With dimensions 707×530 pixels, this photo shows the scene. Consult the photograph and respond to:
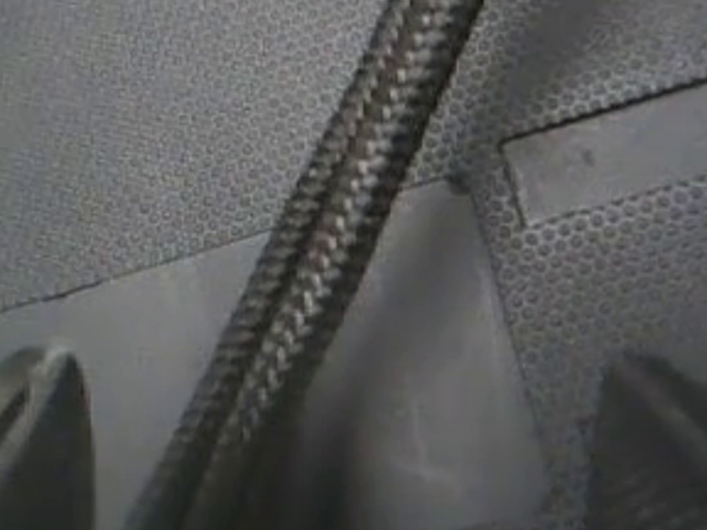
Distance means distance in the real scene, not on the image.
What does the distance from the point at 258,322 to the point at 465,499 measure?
0.109ft

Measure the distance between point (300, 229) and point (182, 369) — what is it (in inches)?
1.10

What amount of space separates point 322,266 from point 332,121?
0.02 metres

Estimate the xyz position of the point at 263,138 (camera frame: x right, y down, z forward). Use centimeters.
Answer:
(-1.2, -1.7, 16.6)

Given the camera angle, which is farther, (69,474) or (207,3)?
(207,3)

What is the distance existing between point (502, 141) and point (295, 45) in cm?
3.2

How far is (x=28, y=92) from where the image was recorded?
0.18m

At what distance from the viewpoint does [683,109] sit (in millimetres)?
152

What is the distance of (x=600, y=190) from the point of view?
0.15 meters

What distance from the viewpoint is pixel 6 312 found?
0.565ft

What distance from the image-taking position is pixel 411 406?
0.507ft

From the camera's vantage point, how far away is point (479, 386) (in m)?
0.15

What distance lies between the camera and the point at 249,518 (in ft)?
0.52

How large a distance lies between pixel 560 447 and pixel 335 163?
4.4 cm

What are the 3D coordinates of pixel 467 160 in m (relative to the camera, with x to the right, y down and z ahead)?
(0.015, -0.014, 0.158)

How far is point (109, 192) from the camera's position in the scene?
0.17 meters

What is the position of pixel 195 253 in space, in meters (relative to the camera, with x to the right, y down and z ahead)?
(-0.022, -0.002, 0.166)

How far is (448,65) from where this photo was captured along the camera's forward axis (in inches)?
5.69

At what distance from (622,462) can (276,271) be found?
55 millimetres

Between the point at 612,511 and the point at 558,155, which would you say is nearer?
the point at 612,511

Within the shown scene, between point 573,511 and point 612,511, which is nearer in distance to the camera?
point 612,511
